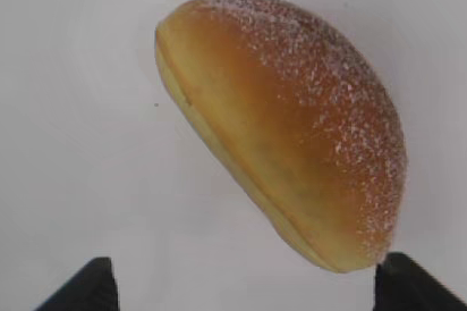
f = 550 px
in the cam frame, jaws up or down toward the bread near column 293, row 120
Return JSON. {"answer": "up"}
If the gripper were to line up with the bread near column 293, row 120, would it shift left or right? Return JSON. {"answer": "right"}
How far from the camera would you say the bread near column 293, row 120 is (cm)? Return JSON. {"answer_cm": 17}
